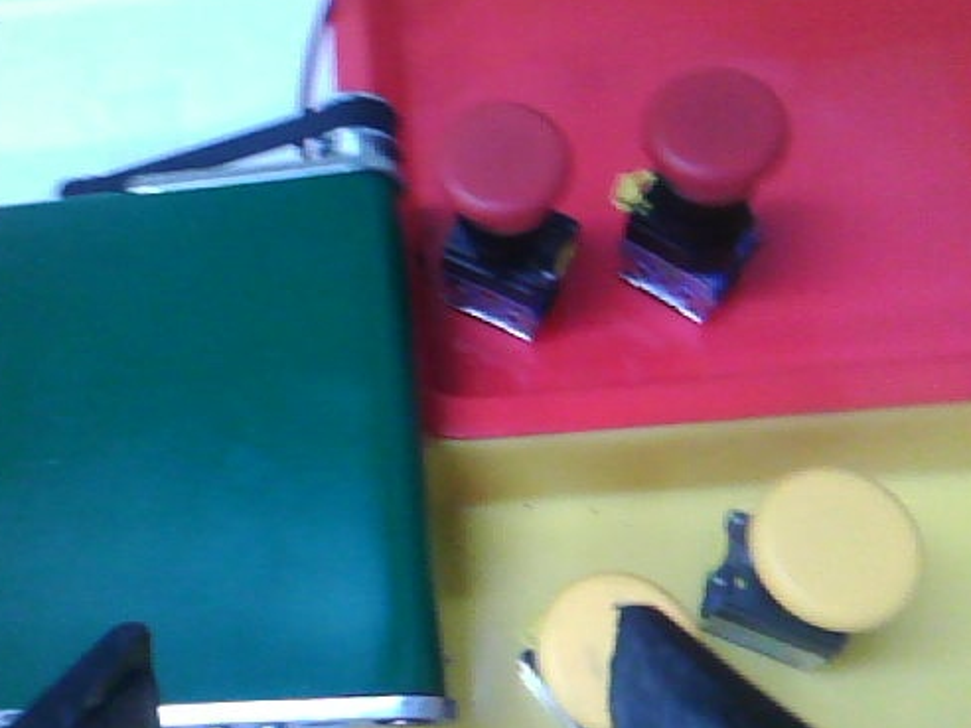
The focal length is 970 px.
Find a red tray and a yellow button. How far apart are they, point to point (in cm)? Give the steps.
Red tray: at (875, 298), depth ≈ 33.1 cm
Yellow button: at (835, 541), depth ≈ 23.1 cm
Difference across the image ≈ 9.2 cm
Depth difference = 33.1 - 23.1 = 10.0 cm
Straight-line distance = sqrt(difference across the image^2 + depth difference^2) = sqrt(9.2^2 + 10.0^2) = 13.6 cm
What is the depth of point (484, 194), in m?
0.273
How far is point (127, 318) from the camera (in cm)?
28.0
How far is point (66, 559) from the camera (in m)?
0.258
